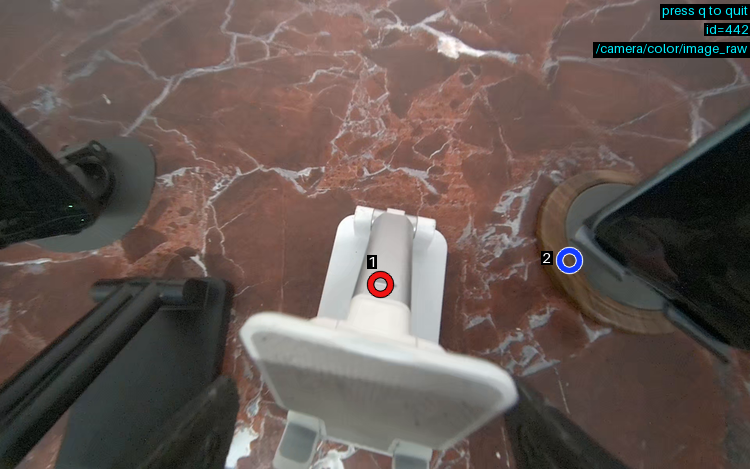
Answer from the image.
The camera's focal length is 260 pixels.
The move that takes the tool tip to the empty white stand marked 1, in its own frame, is 0.7 centimetres to the right, 3.0 centimetres up and 1.6 centimetres forward.
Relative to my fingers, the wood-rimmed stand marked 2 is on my right.
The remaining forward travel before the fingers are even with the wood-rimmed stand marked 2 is 6.6 centimetres.
